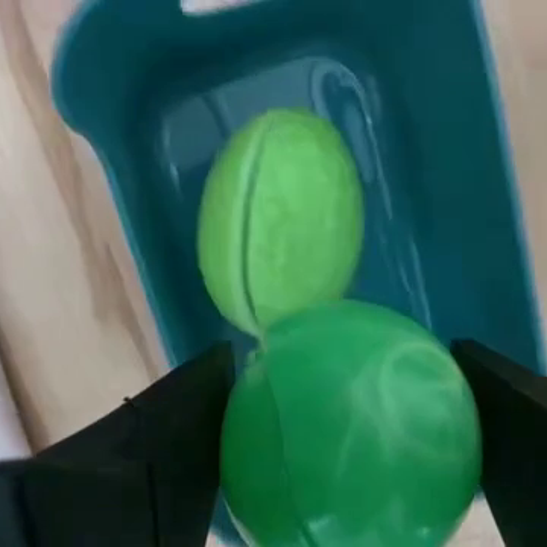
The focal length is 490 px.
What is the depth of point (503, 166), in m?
0.121
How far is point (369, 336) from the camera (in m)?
0.081
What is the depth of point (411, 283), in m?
0.187
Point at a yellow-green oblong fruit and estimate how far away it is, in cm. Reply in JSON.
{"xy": [280, 215], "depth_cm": 14.1}
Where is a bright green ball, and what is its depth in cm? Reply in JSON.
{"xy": [351, 433], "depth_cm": 7.2}
